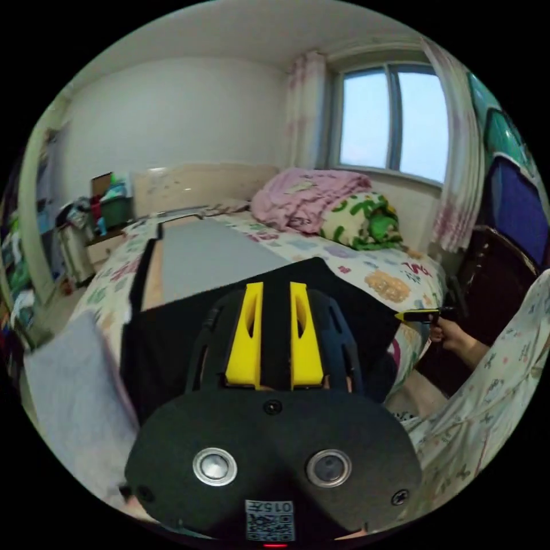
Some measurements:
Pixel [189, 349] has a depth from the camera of 0.363 meters.
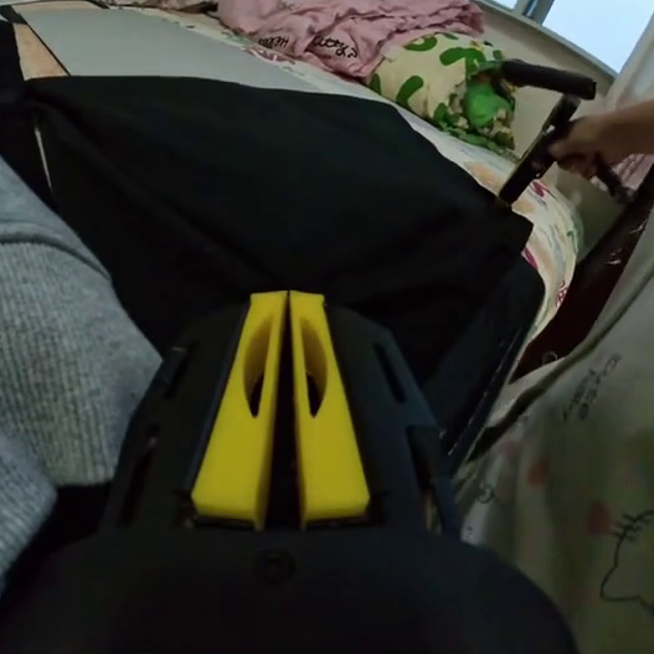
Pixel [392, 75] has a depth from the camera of 1.305 meters.
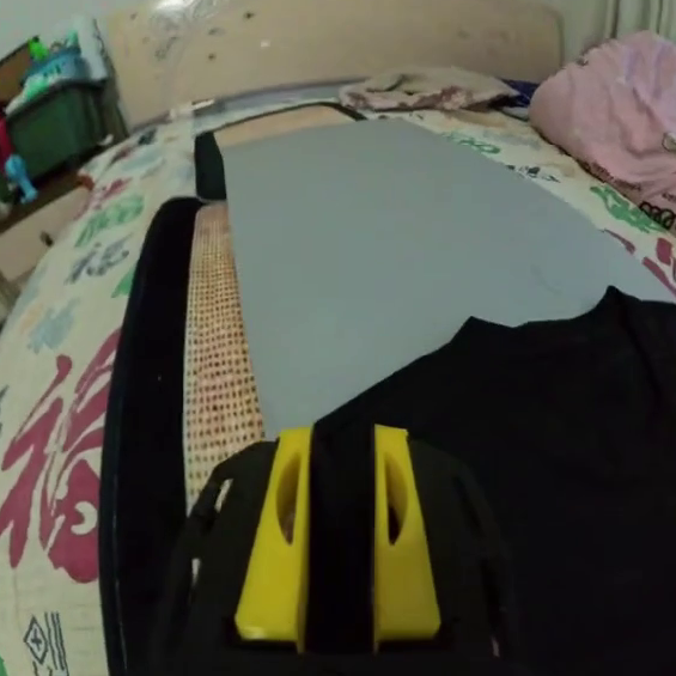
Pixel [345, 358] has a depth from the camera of 0.331 meters.
